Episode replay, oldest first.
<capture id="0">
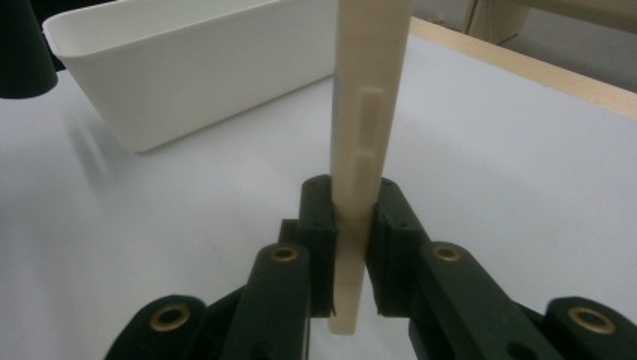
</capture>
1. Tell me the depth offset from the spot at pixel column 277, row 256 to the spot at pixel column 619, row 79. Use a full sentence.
The camera's distance to the spot at pixel column 619, row 79 is greater than its distance to the spot at pixel column 277, row 256 by 149.3 centimeters.
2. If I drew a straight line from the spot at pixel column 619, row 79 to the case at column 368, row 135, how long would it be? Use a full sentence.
As the crow flies, the spot at pixel column 619, row 79 to the case at column 368, row 135 is 212.8 centimeters.
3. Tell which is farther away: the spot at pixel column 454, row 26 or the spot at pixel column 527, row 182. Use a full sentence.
Checking the spot at pixel column 454, row 26 against the spot at pixel column 527, row 182, the farther from the camera turns out to be the spot at pixel column 454, row 26.
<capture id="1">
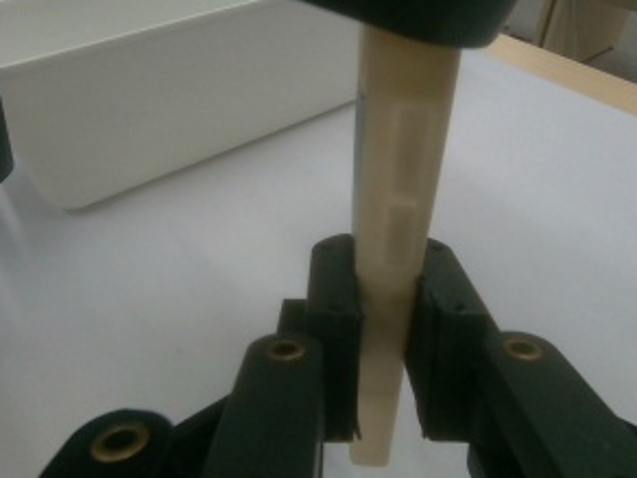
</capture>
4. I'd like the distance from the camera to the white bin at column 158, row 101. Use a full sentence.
The range from the camera to the white bin at column 158, row 101 is 27.4 centimeters.
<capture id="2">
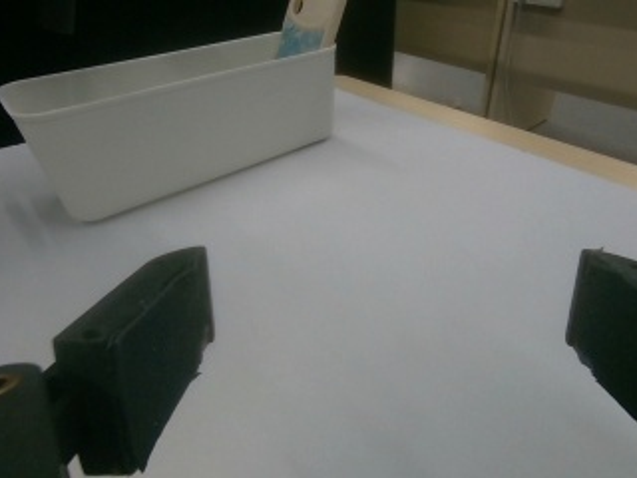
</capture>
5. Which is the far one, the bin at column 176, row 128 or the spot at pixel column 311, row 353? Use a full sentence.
Measured from the camera, the farther of the bin at column 176, row 128 and the spot at pixel column 311, row 353 is the bin at column 176, row 128.
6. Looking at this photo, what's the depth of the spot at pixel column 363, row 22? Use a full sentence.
The picture puts the spot at pixel column 363, row 22 at a depth of 127.0 centimeters.
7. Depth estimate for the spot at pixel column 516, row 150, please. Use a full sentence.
From the lens, the spot at pixel column 516, row 150 is about 42.5 centimeters away.
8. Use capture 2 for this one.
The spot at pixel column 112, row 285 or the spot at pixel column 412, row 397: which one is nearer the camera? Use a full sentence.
Between the spot at pixel column 112, row 285 and the spot at pixel column 412, row 397, the one closer to the camera is the spot at pixel column 412, row 397.
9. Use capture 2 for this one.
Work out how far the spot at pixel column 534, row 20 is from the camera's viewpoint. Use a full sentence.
Relative to the camera, the spot at pixel column 534, row 20 sits at a depth of 146.9 centimeters.
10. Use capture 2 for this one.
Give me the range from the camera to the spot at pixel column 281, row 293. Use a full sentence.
Looking through the camera, the spot at pixel column 281, row 293 is about 28.3 centimeters away.
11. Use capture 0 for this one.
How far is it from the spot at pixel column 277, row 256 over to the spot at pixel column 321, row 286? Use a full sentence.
Measured point to point, the spot at pixel column 277, row 256 and the spot at pixel column 321, row 286 are 1.6 centimeters apart.
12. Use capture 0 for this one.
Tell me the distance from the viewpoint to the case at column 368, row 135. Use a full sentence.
Seen from the camera, the case at column 368, row 135 lies at a depth of 7.3 centimeters.
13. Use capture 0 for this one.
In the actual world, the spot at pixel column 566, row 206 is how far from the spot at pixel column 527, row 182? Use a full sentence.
The distance from the spot at pixel column 566, row 206 to the spot at pixel column 527, row 182 is 3.0 centimeters.
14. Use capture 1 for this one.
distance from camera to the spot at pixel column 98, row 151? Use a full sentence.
The picture puts the spot at pixel column 98, row 151 at a depth of 27.2 centimeters.
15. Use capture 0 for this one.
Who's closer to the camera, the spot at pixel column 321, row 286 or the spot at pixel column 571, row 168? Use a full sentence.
Looking at the spot at pixel column 321, row 286 and the spot at pixel column 571, row 168, the camera sits closer to the spot at pixel column 321, row 286.
